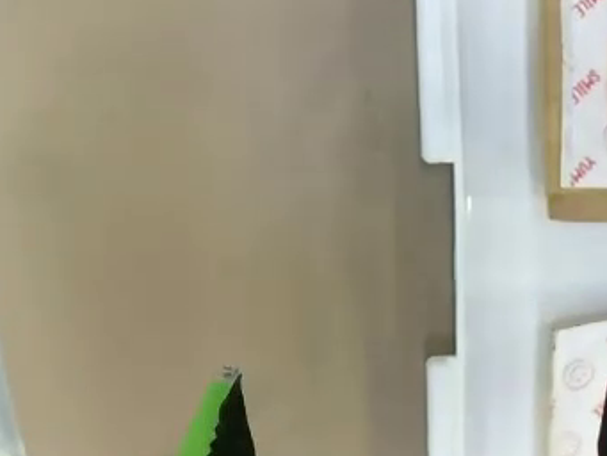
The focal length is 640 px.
(1) Depth to the spot at pixel x=394, y=412, please.
Solution: ~13.5 inches
(2) Please report the distance between the lens and the spot at pixel x=157, y=77.
Solution: ~12.7 inches
(3) Next, the distance between the spot at pixel x=445, y=266 and the spot at pixel x=374, y=186.
Solution: ~2.2 inches
(4) Could you work out the distance between the spot at pixel x=593, y=138 and the spot at pixel x=394, y=412?
Solution: ~7.1 inches
